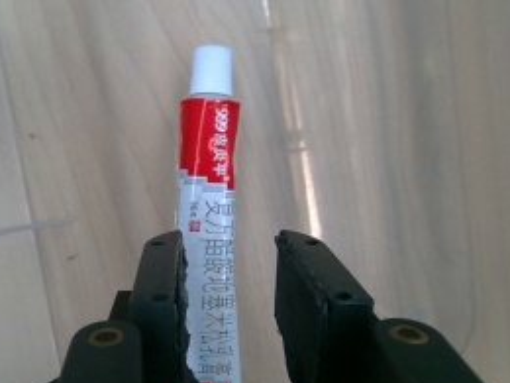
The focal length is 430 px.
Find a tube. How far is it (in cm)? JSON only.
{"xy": [208, 107], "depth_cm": 13.8}
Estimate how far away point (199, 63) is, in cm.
14.2
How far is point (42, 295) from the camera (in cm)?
16.2
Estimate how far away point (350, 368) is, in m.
0.074
